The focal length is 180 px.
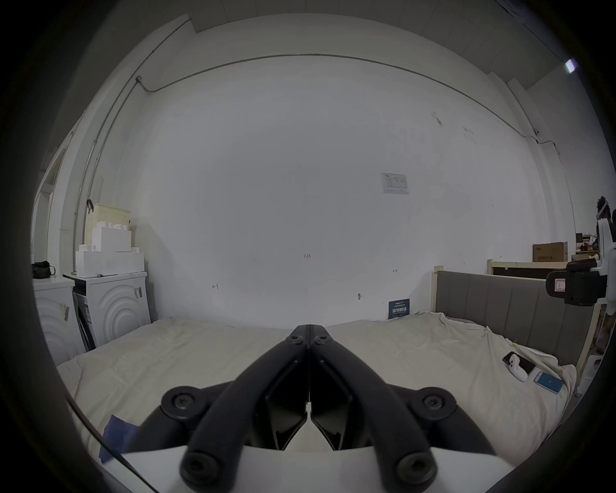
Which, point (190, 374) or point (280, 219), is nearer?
point (190, 374)

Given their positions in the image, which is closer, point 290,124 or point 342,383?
point 342,383

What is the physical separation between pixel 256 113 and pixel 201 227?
1013mm

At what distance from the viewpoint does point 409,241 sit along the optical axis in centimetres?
117.7

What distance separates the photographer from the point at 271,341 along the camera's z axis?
879 millimetres

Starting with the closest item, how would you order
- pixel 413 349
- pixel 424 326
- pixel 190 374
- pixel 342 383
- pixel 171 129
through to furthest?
pixel 342 383
pixel 190 374
pixel 413 349
pixel 424 326
pixel 171 129

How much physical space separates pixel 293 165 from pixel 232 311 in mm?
1091

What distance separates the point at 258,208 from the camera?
116.5 centimetres

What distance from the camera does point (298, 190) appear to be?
46.36 inches

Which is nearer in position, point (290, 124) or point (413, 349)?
point (413, 349)

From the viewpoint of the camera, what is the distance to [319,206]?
117.6cm

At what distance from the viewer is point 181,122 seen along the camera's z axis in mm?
1184

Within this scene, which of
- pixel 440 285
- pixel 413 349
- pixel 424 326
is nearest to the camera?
pixel 413 349

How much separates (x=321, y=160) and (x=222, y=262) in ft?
3.23

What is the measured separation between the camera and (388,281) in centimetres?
116.0

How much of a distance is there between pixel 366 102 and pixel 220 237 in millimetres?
1648

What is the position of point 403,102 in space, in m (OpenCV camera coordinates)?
(0.920, -1.408, 1.236)

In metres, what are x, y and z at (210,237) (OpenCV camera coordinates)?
(-0.679, -0.065, 1.147)

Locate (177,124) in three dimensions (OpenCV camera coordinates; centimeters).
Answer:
(-125.4, -117.7, 118.2)

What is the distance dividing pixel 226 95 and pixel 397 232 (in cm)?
192.1

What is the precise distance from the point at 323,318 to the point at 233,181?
1.13 m

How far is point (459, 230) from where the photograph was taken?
46.79 inches

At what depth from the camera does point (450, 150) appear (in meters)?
1.22
